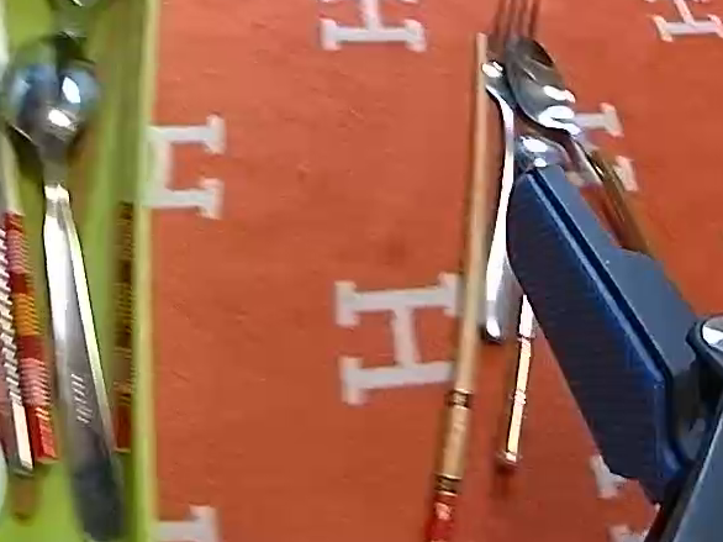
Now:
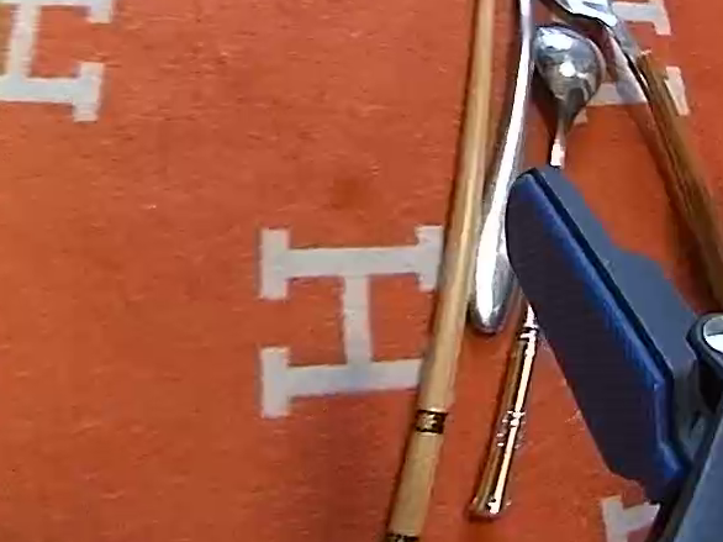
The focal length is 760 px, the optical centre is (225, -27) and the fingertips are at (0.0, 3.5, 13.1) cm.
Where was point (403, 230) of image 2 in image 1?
[432, 276]
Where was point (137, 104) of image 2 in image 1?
[244, 205]
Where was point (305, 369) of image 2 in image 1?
[371, 371]
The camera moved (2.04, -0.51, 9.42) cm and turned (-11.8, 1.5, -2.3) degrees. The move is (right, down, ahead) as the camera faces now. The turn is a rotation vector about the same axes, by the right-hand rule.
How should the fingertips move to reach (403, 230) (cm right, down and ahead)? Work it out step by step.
Match in image 1: (432, 276)
Lens distortion: too large to triangulate
Estimated depth ≈ 17.7 cm
Right of the camera ≈ 4.4 cm
Down from the camera ≈ 6.4 cm
From the fingertips = (right, down, depth) − fingertips = (4.4, 6.4, 17.7) − (0.0, 3.5, 13.1) = (4.4, 2.9, 4.6) cm
Is that point where the fingertips would close? no
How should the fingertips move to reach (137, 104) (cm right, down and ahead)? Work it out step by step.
Match in image 1: (244, 205)
Lens distortion: small
Without the rotation = (244, 205) rotated by (11.8, -1.5, 2.3) degrees = (218, 42)
Shift in x = 218 − 137 = 81 px
Pixels from centre = 218 − 225 = -7 px
Depth = (focal length × move right − pixels from centre × move ahead) ÷ shift = (760 × 2.04 − (-7) × 9.42) ÷ 81 = (1550.4 − (-65.94)) ÷ 81 = 1616.34 ÷ 81 = 20.0 cm
Right of the camera = (x − centre x) × depth ÷ focal length = (137 − 225) × 20.0 ÷ 760 = -2.3 cm
Down from the camera = (y − centre y) × depth ÷ focal length = (104 − (-27)) × 20.0 ÷ 760 = 3.4 cm
From the fingertips = (right, down, depth) − fingertips = (-2.3, 3.4, 20.0) − (0.0, 3.5, 13.1) = (-2.3, -0.1, 6.9) cm
Is that point where the fingertips would close? no
